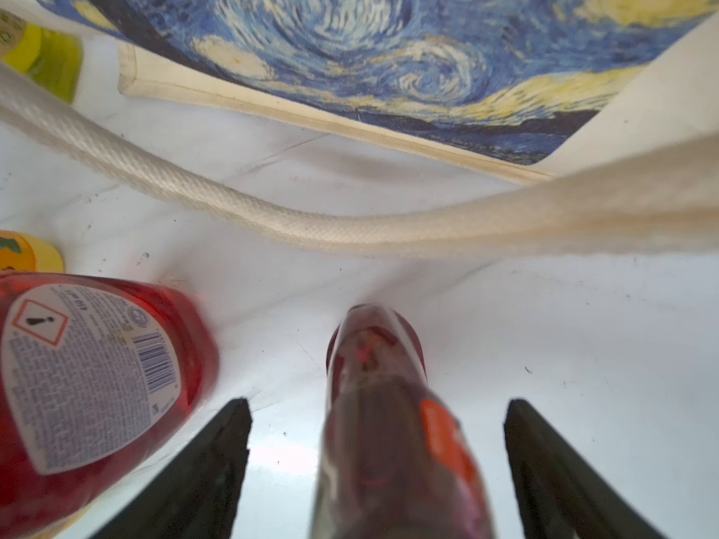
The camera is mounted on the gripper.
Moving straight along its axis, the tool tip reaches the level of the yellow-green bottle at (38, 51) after 20 centimeters.
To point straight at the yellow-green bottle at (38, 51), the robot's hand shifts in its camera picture up.
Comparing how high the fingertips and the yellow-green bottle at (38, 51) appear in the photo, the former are lower.
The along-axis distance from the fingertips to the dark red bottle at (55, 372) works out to 3 centimeters.
